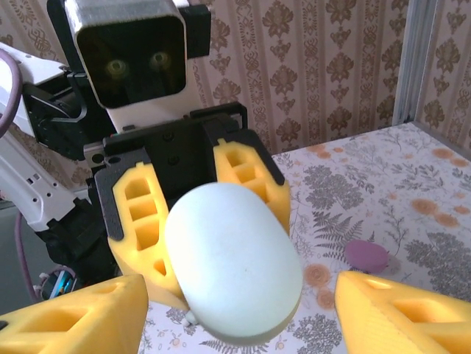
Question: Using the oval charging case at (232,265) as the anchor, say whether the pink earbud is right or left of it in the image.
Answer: Right

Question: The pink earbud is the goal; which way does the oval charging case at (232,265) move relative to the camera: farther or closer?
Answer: Farther

